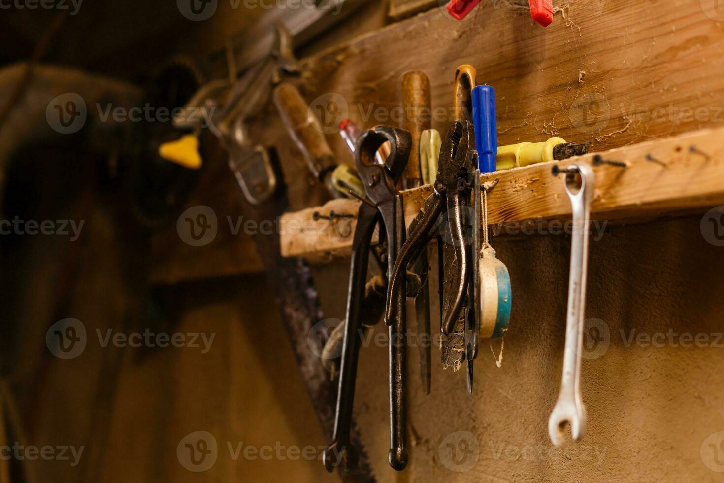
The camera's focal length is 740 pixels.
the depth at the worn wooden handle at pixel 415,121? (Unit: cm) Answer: 56.1 cm.
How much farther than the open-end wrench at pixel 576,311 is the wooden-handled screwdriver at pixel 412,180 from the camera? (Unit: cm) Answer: 14.2 cm.
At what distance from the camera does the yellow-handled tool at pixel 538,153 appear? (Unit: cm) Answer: 47.8 cm.
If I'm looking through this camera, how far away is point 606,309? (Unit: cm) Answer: 51.2 cm.
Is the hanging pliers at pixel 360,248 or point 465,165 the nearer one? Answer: Point 465,165.
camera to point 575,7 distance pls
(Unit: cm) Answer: 53.0 cm.
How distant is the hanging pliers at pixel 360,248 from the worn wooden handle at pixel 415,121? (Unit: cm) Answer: 10.4 cm.
